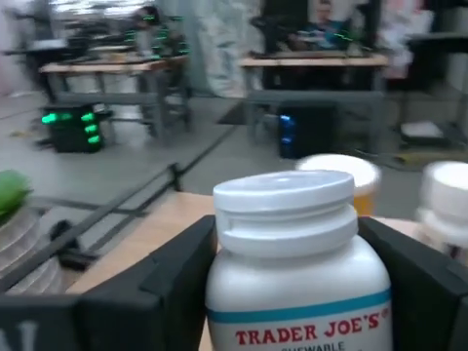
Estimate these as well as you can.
Operator: Cutting away the image from the bottom up, is the white bottle @ (288, 283) gone before the cap @ (285, 197)?
Robot: yes
Operator: Rotate this image 180 degrees: would the cap @ (285, 197) then appear higher than the white bottle @ (288, 283)?
Robot: no
